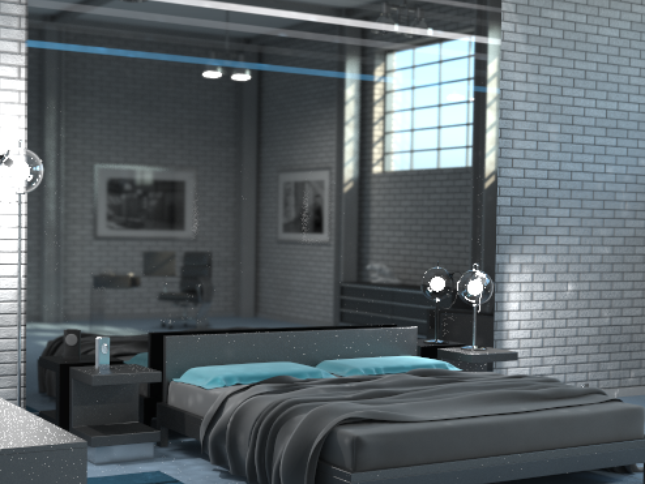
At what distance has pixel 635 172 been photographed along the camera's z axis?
30.4 ft

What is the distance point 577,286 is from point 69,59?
433 centimetres

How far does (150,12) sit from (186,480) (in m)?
2.82

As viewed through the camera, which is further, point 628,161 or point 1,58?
point 628,161

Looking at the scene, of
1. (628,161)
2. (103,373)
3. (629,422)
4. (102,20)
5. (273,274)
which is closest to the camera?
(629,422)

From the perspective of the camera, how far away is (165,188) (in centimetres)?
712

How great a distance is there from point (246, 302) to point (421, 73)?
2041 mm

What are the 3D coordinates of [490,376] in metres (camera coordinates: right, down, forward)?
(1.00, 0.80, 6.84)

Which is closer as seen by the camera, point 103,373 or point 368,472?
point 368,472

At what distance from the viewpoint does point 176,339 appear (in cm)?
702

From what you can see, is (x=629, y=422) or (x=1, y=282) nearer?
(x=629, y=422)

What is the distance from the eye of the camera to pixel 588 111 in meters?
9.01

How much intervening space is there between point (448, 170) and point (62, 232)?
280 cm

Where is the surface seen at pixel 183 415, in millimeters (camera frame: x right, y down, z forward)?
(-794, 995, 6649)

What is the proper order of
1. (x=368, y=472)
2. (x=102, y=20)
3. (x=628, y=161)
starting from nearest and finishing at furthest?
1. (x=368, y=472)
2. (x=102, y=20)
3. (x=628, y=161)

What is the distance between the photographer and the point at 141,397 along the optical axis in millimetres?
7069

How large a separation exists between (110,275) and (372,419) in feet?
7.19

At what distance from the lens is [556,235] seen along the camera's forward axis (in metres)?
8.88

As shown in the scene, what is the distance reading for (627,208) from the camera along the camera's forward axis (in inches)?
364

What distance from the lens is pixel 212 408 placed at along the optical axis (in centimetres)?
625

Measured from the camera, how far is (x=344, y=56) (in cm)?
773

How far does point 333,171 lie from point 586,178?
2397 millimetres

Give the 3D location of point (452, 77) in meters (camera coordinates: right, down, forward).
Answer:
(0.92, -1.16, 8.17)
